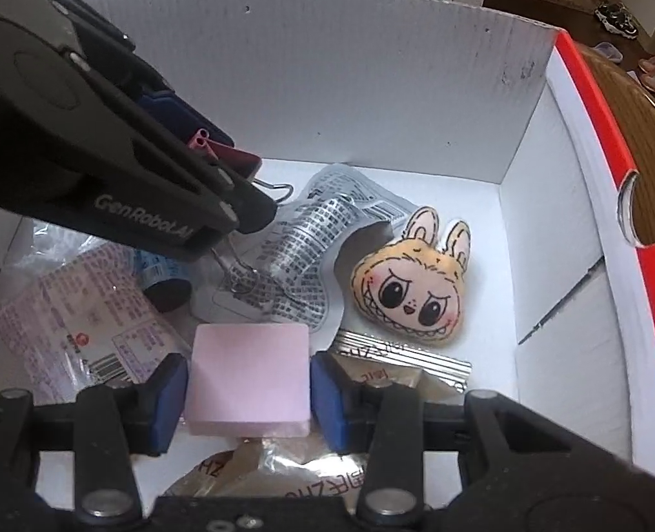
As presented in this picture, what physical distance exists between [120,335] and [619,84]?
1.232 feet

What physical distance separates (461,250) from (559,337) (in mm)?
57

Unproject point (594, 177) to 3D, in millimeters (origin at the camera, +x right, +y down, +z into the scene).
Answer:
(98, -31, 153)

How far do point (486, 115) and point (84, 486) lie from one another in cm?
22.8

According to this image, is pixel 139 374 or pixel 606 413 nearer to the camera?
pixel 606 413

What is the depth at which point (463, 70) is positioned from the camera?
0.203 metres

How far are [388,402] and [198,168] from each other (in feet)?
0.257

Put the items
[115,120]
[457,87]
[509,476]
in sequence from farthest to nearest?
[457,87] > [115,120] > [509,476]

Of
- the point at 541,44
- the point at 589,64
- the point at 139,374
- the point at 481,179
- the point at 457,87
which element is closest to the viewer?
the point at 139,374

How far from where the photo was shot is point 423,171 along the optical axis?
26.1 cm

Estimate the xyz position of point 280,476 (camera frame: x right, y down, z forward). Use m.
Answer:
(-0.013, 0.064, 0.136)

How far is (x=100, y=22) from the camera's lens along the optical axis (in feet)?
0.479

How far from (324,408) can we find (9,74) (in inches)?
4.09

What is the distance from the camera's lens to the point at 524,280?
0.217m

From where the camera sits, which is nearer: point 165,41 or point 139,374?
point 139,374

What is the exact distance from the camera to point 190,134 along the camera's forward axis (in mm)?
184

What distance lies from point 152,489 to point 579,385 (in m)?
0.165

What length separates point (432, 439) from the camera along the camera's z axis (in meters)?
0.089

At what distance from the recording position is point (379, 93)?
0.720ft

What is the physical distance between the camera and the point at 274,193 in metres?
0.250

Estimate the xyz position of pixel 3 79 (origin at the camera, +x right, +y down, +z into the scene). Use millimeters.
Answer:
(-51, -30, 60)

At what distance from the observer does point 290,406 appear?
5.33 inches

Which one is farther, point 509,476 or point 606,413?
point 606,413
